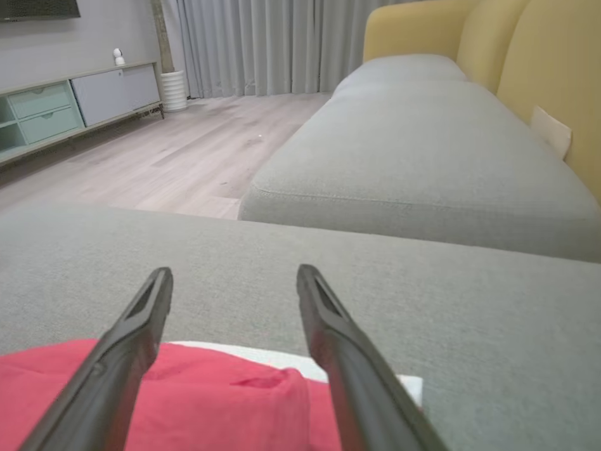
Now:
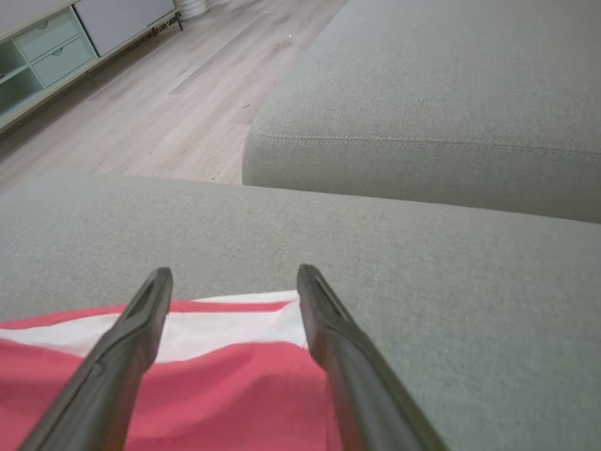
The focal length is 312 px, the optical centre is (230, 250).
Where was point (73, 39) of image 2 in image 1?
[65, 107]
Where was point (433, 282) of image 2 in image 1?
[434, 275]
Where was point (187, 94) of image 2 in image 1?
[168, 168]
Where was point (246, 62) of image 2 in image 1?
[223, 150]
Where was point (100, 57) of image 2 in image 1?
[86, 127]
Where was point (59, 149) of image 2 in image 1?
[32, 200]
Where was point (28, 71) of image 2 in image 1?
[14, 126]
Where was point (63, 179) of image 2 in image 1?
[77, 205]
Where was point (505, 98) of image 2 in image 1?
[451, 177]
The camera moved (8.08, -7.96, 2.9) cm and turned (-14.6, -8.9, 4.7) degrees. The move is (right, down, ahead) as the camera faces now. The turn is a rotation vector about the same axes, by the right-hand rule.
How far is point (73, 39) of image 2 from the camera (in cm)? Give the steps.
In image 1: (65, 107)
Lens distortion: small
Without the rotation = (65, 107) rotated by (14.6, 8.9, -4.7) degrees = (88, 26)
Shift in x = 88 - 73 = 15 px
Pixels from centre = 88 - 230 = -142 px
Depth = (focal length · move right - pixels from centre · move ahead) / shift = (312 · 8.08 - (-142) · 2.9) / 15 = (2520.96 - (-411.8)) / 15 = 2932.76 / 15 = 195.5 cm
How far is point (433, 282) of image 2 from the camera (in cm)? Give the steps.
In image 1: (434, 275)
Lens distortion: small
Without the rotation = (434, 275) rotated by (14.6, 8.9, -4.7) degrees = (515, 171)
Shift in y = 171 - 282 = -111 px
Pixels from centre = 171 - 250 = -79 px
Depth = (focal length · move down - pixels from centre · move ahead) / shift = (312 · (-7.96) - (-79) · 2.9) / (-111) = (-2483.52 - (-229.1)) / (-111) = -2254.42 / (-111) = 20.3 cm
